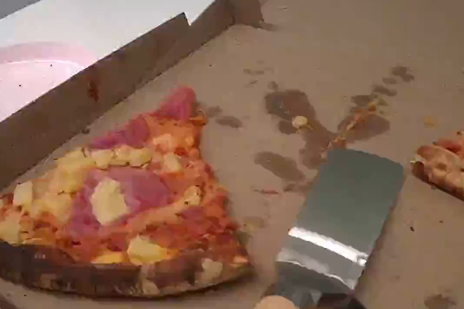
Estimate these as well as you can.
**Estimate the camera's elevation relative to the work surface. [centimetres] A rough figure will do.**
around 19 cm

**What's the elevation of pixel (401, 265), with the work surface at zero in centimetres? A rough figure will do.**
around 0 cm

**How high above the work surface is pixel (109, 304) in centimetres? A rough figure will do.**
around 0 cm

